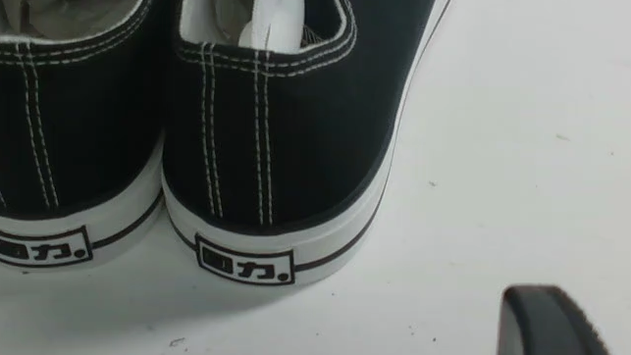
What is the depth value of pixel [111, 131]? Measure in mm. 244 millimeters
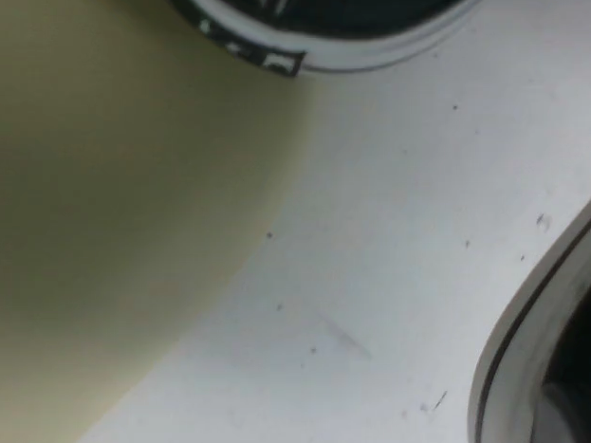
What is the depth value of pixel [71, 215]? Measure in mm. 161 millimeters
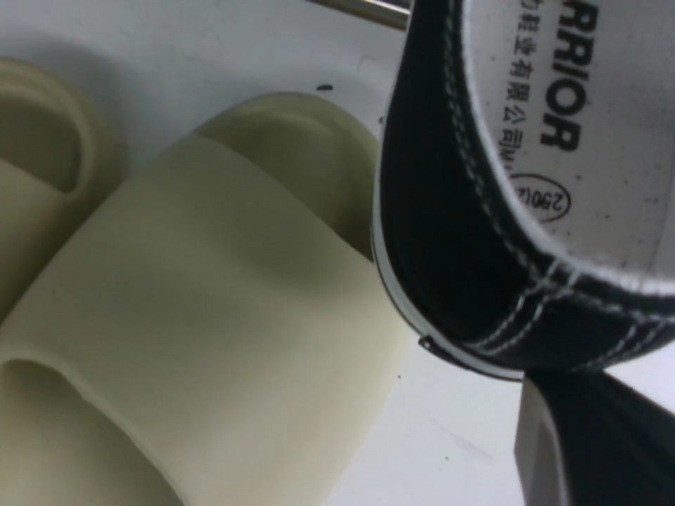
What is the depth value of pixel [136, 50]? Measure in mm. 253 millimeters
